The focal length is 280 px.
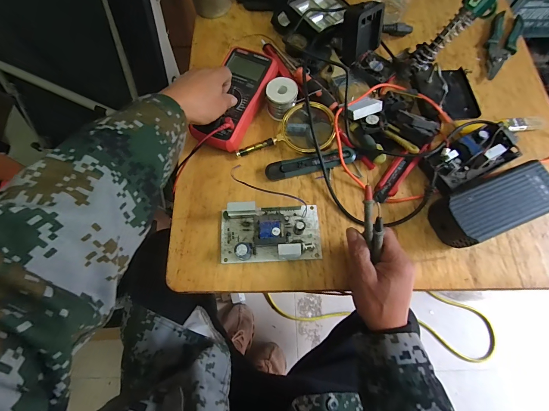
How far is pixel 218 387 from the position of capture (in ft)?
1.09

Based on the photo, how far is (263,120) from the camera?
1.637 feet

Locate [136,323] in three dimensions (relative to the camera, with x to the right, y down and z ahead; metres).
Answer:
(-0.237, 0.202, 0.473)

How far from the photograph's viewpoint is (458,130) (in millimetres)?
443

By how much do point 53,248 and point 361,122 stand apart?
1.437ft

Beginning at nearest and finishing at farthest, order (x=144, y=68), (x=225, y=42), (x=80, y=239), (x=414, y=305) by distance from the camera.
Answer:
(x=80, y=239) < (x=144, y=68) < (x=225, y=42) < (x=414, y=305)

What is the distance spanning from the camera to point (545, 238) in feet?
1.38

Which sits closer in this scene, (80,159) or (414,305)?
(80,159)

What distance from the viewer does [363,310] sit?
0.35 m

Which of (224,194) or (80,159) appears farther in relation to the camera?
(224,194)

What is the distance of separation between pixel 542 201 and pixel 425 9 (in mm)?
445

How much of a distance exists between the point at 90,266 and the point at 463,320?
3.344ft

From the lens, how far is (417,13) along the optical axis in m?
0.57

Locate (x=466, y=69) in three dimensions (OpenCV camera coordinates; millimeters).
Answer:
(353, -251, 511)

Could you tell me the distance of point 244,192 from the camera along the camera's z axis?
17.91 inches

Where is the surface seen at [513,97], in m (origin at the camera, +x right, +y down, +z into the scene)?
(0.426, -0.193, 0.497)

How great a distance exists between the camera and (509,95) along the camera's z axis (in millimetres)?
500

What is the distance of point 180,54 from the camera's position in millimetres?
713

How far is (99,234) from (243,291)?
22.4 centimetres

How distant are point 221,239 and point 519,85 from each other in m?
0.60

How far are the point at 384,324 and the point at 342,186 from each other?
21.1 cm

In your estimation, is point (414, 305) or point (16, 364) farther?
point (414, 305)

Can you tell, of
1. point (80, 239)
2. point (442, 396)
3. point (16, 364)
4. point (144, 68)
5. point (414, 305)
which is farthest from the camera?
point (414, 305)
